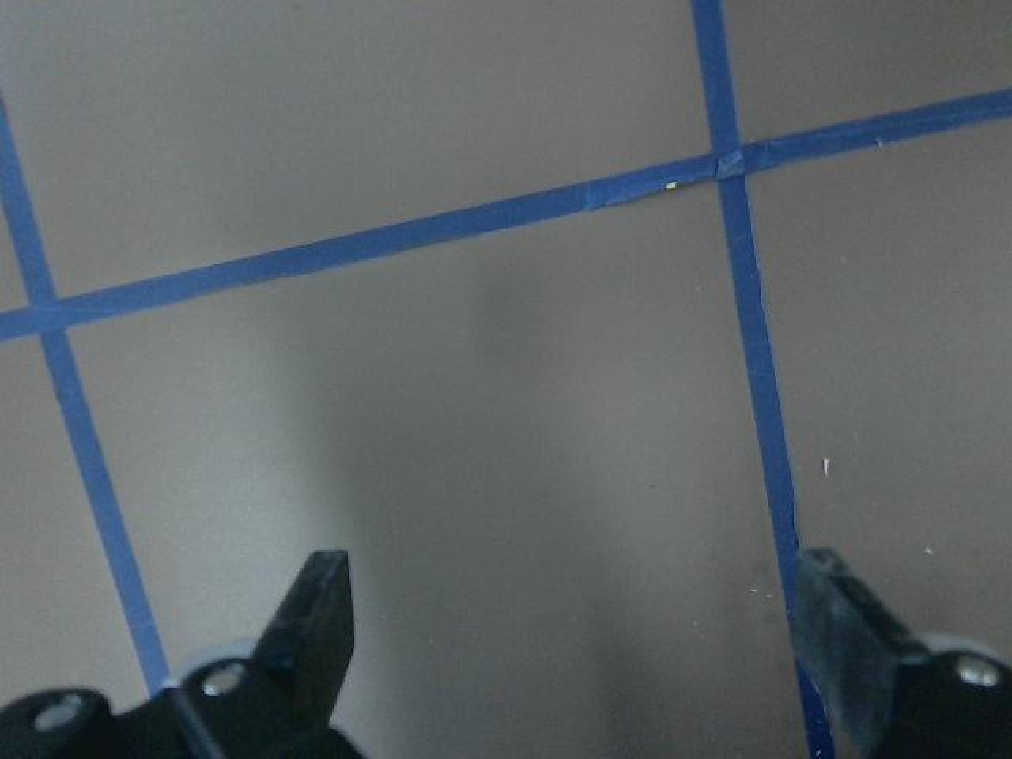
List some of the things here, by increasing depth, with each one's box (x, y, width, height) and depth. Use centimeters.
- blue tape: [743, 89, 269, 83], 25.6 cm
- blue tape: [693, 0, 142, 759], 25.6 cm
- blue tape: [0, 104, 168, 589], 25.8 cm
- blue tape: [0, 155, 715, 185], 25.8 cm

